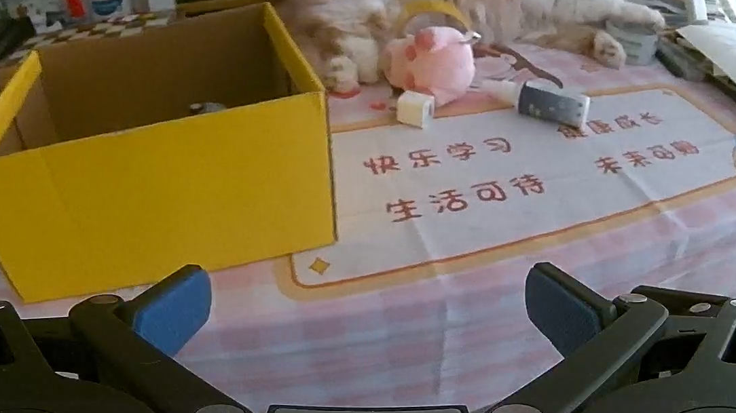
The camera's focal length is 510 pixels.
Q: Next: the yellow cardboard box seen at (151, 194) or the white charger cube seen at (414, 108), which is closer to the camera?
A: The yellow cardboard box
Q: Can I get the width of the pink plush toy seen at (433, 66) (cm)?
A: 9.7 centimeters
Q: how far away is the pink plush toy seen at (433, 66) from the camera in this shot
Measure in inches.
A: 19.7 inches
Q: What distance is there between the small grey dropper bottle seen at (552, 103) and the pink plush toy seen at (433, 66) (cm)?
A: 12.5 centimeters
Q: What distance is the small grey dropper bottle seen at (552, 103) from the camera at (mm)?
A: 484 millimeters
